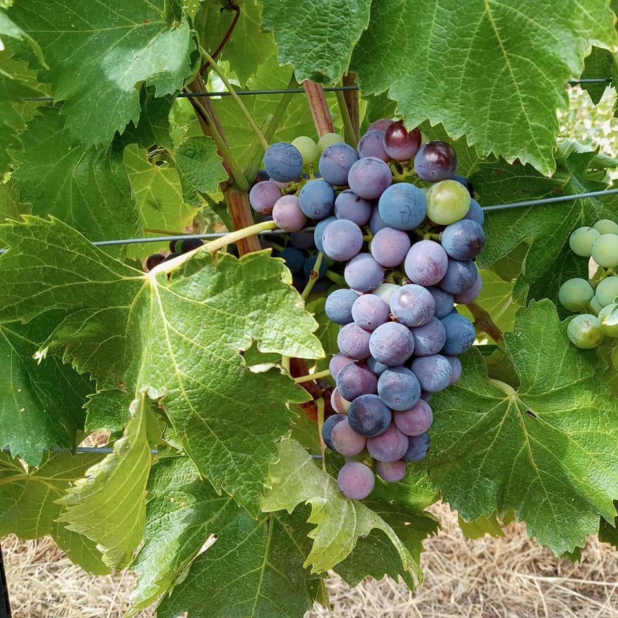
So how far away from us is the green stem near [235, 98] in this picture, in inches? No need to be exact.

Estimated at 18 in.

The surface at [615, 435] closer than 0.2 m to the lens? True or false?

false

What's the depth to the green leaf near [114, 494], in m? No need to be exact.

That's 0.40 m.

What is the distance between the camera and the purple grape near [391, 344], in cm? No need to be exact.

Somewhere near 38 cm.

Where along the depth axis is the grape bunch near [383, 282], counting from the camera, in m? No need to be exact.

Around 0.40 m.

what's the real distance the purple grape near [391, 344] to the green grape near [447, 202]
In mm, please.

I'd say 55 mm.

